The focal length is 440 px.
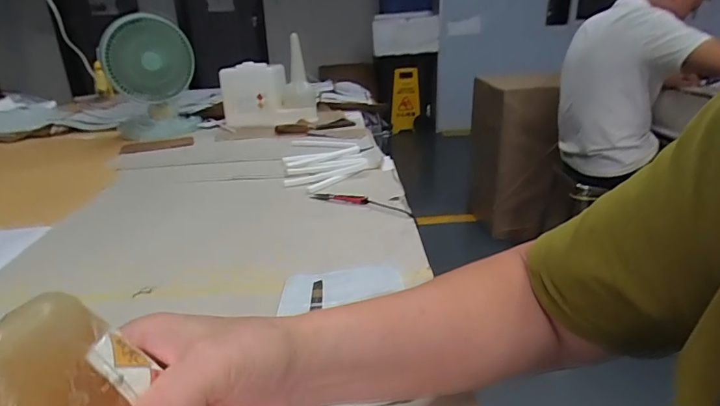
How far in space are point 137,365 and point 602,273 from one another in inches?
9.68

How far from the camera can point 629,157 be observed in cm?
141.1

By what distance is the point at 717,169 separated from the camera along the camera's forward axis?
0.209m

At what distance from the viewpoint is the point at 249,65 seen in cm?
134.3

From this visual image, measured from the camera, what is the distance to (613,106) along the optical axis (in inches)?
54.46

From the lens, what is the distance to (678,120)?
144.5 cm

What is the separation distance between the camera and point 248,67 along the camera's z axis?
1339mm

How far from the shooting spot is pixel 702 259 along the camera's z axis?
0.213 metres

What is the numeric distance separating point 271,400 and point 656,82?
151.5 centimetres

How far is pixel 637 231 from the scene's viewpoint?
0.798ft

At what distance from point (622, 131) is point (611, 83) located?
153mm

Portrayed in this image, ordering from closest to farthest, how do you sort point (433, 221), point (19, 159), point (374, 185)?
point (374, 185), point (19, 159), point (433, 221)

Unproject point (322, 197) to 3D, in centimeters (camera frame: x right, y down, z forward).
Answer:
(-6.3, -0.9, 75.0)

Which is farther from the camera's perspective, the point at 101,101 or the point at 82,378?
the point at 101,101

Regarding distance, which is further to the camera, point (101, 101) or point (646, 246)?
point (101, 101)

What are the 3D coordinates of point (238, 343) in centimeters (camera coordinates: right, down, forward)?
(-5.6, 6.4, 20.3)

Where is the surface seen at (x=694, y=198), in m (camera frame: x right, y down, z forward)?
(0.165, -0.002, 0.219)

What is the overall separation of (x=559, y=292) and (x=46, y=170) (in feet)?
4.313

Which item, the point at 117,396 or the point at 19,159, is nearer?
the point at 117,396

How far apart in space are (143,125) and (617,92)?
1.452m

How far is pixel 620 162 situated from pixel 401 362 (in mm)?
1435

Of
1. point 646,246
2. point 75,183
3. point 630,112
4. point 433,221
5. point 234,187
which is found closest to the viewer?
point 646,246

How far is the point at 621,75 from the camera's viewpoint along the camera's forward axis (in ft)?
4.498
